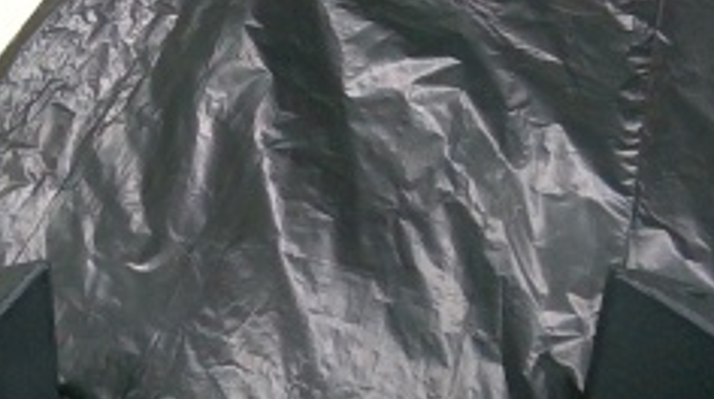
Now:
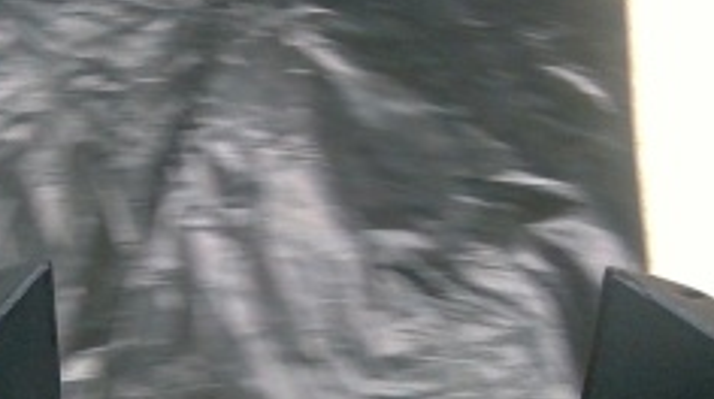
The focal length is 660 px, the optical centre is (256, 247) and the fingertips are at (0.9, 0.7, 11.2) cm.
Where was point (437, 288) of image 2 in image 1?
out of view
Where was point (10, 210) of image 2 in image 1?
[450, 119]
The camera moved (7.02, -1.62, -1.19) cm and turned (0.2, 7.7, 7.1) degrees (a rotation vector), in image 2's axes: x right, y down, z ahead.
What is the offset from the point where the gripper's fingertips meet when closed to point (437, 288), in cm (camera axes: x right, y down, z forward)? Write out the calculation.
In image 1: out of view, so can't triangulate
Estimated depth ≈ 13.9 cm
Right of the camera = (x - centre x) × depth / focal length = (437 - 256) × 13.9 / 660 = 3.8 cm
Down from the camera = (y - centre y) × depth / focal length = (288 - 247) × 13.9 / 660 = 0.9 cm
From the fingertips = (right, down, depth) - fingertips = (3.8, 0.9, 13.9) - (0.9, 0.7, 11.2) = (2.9, 0.2, 2.7) cm
Would the fingertips close on that exact spot? no
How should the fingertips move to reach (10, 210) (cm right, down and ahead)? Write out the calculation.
In image 1: (450, 119)
Lens distortion: small
Corrected for the turn = (450, 119) rotated by (-0.2, -7.7, -7.1) degrees = (340, 108)
Parallax in x = 340 - 10 = 330 px
Pixels from centre = 340 - 256 = 84 px
Depth = (focal length × move right - pixels from centre × move ahead) / parallax = (660 × 7.02 - 84 × (-1.19)) / 330 = (4633.2 - (-99.96)) / 330 = 4733.16 / 330 = 14.3 cm
Right of the camera = (x - centre x) × depth / focal length = (10 - 256) × 14.3 / 660 = -5.3 cm
Down from the camera = (y - centre y) × depth / focal length = (210 - 247) × 14.3 / 660 = -0.8 cm
From the fingertips = (right, down, depth) - fingertips = (-5.3, -0.8, 14.3) - (0.9, 0.7, 11.2) = (-6.2, -1.5, 3.1) cm
Would the fingertips close on that exact spot? no
